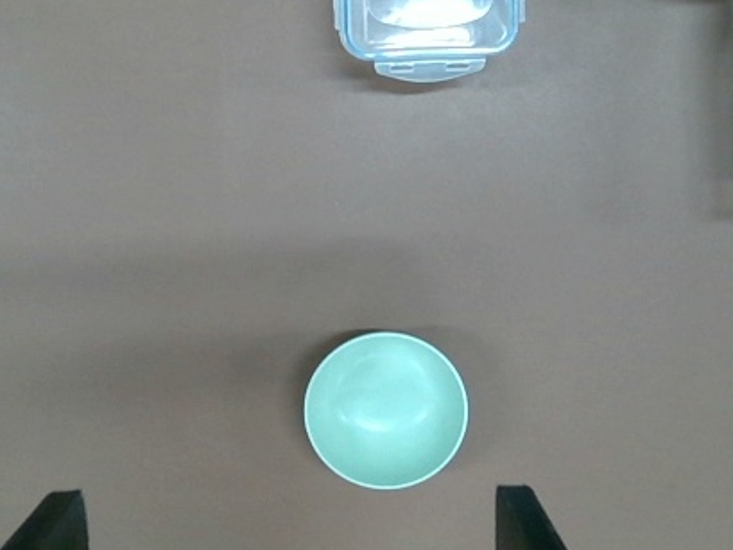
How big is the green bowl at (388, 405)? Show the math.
Physical span ~ 13.6 cm
Opposite edges: (305, 410), (466, 410)
Span in the image = 466 - 305 = 161 px
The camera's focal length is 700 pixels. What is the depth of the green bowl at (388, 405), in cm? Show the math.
Depth = focal length * physical span / span in the image = 700 * 13.6 / 161 = 59.1 cm
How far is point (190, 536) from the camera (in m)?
0.652
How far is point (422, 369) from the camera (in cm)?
60.9
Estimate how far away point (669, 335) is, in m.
0.610
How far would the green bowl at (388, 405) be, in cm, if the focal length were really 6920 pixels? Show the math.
Depth = focal length * physical span / span in the image = 6920 * 13.6 / 161 = 584.5 cm
